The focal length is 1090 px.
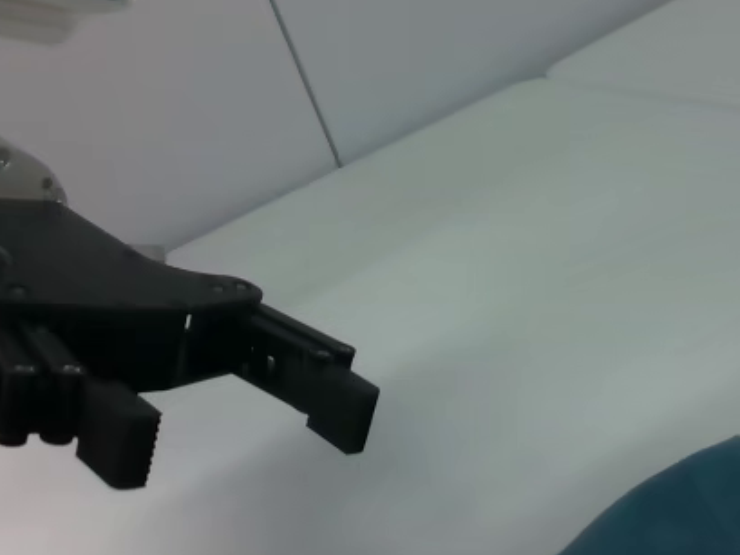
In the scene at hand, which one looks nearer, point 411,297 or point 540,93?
point 411,297

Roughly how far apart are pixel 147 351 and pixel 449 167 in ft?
1.614

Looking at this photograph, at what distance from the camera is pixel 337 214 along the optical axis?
781mm

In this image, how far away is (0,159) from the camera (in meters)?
0.379

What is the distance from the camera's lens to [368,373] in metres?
0.544

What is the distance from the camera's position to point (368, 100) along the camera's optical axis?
0.891 m

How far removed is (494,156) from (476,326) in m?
0.249

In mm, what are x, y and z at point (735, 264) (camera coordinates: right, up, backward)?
(169, 6, -495)

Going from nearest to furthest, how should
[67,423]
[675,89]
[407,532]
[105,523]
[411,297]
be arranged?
[67,423]
[407,532]
[105,523]
[411,297]
[675,89]

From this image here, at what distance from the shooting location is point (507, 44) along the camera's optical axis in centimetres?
92.6

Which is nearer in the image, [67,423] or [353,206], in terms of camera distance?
[67,423]

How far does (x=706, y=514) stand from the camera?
351 mm

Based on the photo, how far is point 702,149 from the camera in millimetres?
630

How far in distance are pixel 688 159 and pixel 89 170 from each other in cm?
43.8

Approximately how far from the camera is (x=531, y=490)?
40.4 centimetres

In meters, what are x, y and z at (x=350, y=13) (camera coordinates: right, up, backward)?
(-0.015, 0.207, -0.867)

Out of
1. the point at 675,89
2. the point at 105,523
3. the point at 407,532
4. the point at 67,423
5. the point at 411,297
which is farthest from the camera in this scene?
the point at 675,89

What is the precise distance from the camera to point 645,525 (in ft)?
1.162

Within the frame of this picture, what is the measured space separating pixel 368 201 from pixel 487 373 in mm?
311

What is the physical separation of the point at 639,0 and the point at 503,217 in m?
0.405

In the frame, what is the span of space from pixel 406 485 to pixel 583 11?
620mm

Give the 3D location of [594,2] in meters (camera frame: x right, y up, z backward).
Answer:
(0.196, 0.241, -0.949)
